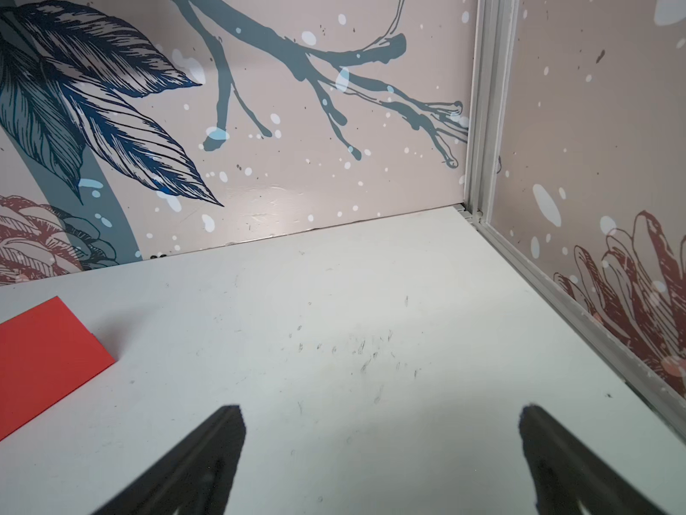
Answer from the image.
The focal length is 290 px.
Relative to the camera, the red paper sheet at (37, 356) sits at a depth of 24.9 centimetres.
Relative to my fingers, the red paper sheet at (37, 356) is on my left.
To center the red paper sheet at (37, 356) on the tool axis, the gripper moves 29.5 centimetres to the left and 9.7 centimetres down.
